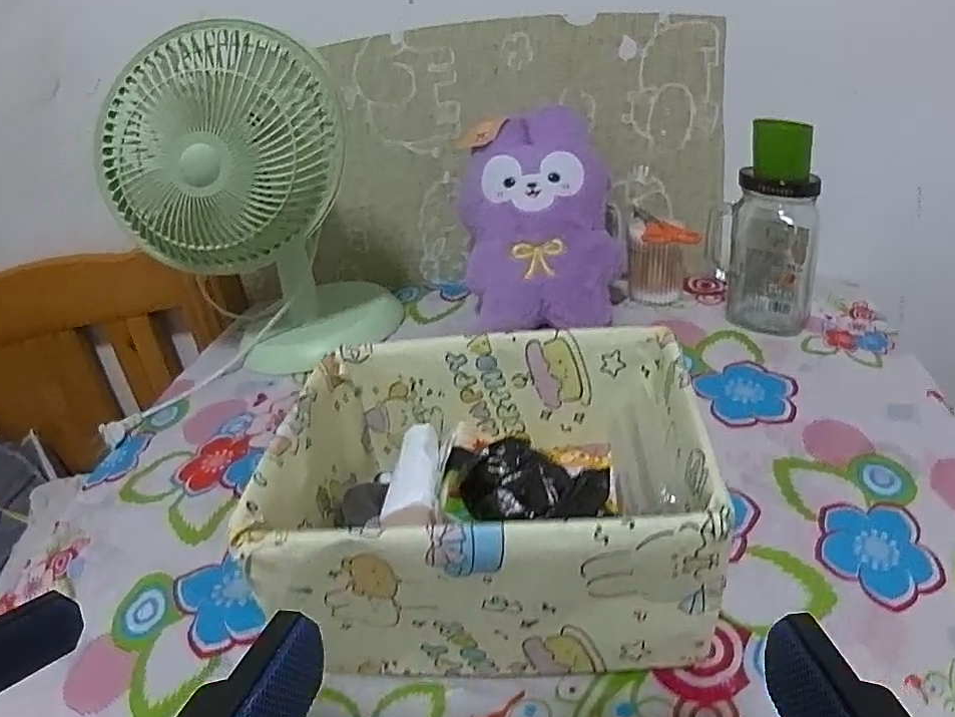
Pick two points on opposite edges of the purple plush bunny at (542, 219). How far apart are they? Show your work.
Actual span: about 12.1 cm
Edge pixels: (469, 229), (604, 211)
Apparent span = sqrt((604 - 469)^2 + (229 - 211)^2) = 136 px
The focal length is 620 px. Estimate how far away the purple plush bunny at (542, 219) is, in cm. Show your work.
Depth = focal length * actual span / apparent span = 620 * 12.1 / 136 = 55.2 cm
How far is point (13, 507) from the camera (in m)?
0.693
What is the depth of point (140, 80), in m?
0.328
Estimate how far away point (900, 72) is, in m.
0.465
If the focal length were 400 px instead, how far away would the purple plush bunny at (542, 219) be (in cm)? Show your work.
Depth = focal length * actual span / apparent span = 400 * 12.1 / 136 = 35.6 cm
